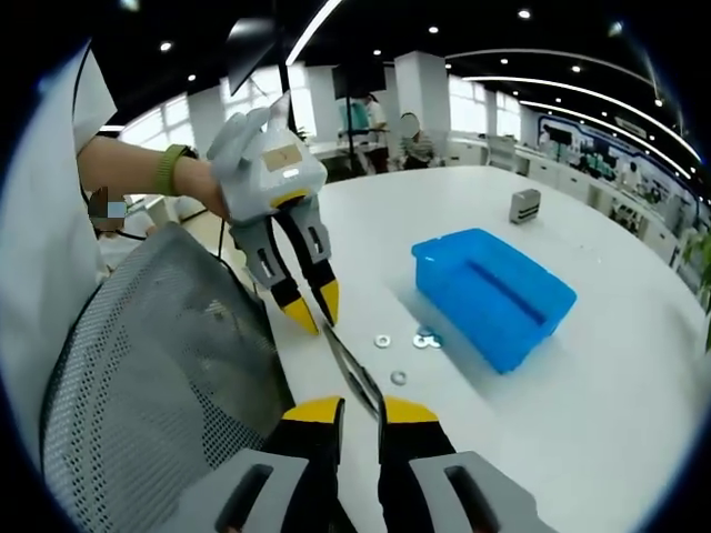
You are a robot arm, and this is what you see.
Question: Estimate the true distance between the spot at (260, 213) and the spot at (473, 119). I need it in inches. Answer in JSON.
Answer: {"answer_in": 243.7}

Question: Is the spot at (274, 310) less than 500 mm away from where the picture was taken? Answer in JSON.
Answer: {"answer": true}

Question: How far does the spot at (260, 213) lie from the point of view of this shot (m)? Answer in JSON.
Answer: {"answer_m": 0.142}

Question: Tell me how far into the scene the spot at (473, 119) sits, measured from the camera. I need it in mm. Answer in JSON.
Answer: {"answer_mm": 4045}

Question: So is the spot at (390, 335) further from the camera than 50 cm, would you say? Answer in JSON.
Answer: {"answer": false}

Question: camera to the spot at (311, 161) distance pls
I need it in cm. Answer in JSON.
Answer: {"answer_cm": 14.0}

